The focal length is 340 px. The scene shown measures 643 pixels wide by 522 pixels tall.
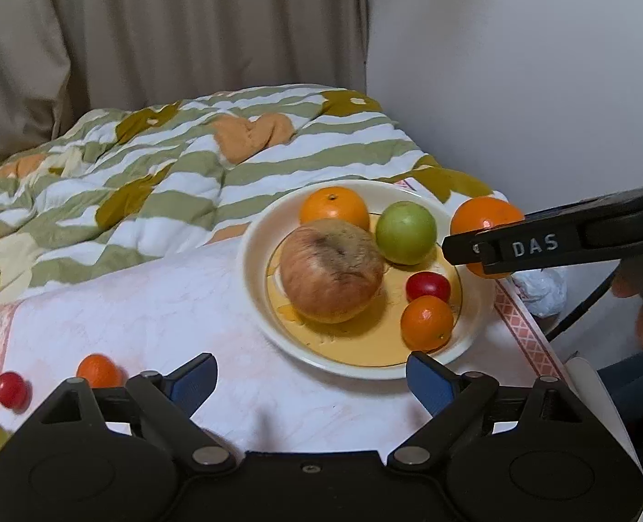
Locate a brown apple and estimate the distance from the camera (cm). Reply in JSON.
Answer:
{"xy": [331, 270], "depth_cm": 20.4}

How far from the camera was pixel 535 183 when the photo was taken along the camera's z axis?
2.142 feet

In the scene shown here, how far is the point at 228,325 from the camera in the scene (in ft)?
0.823

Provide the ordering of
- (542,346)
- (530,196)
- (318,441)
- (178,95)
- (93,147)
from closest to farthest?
(318,441)
(542,346)
(530,196)
(93,147)
(178,95)

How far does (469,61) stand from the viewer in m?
0.704

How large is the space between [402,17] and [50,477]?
1201mm

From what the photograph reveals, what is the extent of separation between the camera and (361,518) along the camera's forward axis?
0.144 ft

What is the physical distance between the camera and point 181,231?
1.838ft

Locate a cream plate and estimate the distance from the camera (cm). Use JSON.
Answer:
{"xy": [253, 282], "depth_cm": 24.9}

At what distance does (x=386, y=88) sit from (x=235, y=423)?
1.206 metres

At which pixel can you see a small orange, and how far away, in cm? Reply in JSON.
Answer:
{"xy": [427, 323], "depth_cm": 21.3}

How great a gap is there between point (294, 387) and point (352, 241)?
0.344 feet

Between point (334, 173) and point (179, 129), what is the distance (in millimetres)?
508

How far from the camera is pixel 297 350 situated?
200 mm

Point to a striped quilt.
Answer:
(152, 181)

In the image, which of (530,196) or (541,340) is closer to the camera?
(541,340)

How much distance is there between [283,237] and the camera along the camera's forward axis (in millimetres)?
301

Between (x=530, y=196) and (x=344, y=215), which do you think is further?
(x=530, y=196)

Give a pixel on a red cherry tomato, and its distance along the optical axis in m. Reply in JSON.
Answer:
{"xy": [428, 285], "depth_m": 0.242}

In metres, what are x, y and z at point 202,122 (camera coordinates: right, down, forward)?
(-0.331, -0.396, 0.870)

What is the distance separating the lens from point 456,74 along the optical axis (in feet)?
2.531

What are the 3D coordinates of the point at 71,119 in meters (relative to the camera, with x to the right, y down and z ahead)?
(-0.942, -0.559, 0.959)
